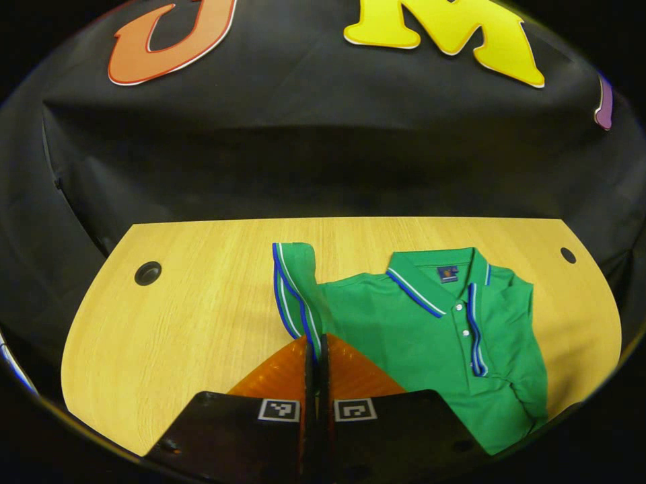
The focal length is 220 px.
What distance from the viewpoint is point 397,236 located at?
0.312m

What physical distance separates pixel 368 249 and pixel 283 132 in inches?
8.26

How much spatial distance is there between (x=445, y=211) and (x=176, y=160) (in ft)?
1.488

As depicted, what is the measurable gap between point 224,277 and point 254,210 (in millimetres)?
134

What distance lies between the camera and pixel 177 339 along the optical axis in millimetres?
173

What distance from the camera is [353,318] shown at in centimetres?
22.0

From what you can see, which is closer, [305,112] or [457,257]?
[305,112]

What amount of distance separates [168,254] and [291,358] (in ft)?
0.942

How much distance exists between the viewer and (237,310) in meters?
0.211

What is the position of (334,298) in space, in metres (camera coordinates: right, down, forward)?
(0.013, 0.073, 0.237)

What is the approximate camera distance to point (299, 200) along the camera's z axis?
1.044 feet

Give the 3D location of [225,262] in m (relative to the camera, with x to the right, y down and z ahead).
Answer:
(-0.132, 0.031, 0.268)

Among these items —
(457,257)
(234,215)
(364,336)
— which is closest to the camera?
(364,336)

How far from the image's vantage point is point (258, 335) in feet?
0.619

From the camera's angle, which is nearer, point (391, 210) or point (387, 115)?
point (387, 115)

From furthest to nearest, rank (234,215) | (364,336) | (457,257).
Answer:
(234,215)
(457,257)
(364,336)

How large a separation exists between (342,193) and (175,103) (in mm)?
291

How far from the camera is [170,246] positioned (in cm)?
28.7

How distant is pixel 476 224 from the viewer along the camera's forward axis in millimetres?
336

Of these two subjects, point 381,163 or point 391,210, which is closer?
point 381,163

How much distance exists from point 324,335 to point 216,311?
14.6 centimetres

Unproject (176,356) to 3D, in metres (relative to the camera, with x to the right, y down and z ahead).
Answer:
(-0.152, 0.138, 0.157)

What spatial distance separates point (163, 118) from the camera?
0.619 ft
